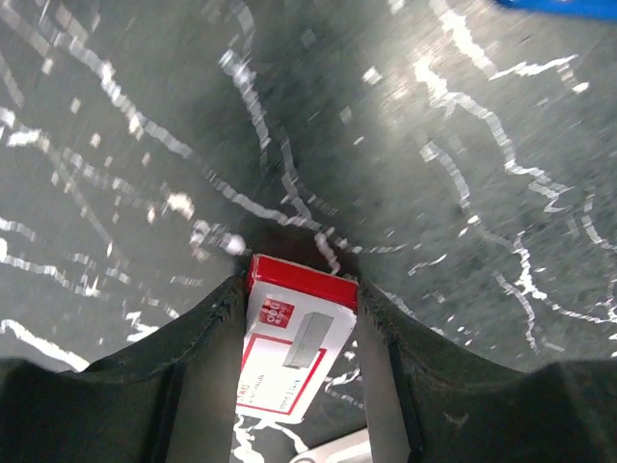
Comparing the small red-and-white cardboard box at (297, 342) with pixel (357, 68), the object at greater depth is the small red-and-white cardboard box at (297, 342).
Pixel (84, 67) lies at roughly 11 cm from the camera.
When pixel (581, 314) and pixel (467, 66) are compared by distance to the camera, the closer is pixel (467, 66).
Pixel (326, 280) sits 14 cm from the camera.
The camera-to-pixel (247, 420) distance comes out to 19 cm.
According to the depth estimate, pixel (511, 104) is 12 cm from the camera.
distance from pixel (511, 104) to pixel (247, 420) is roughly 17 cm
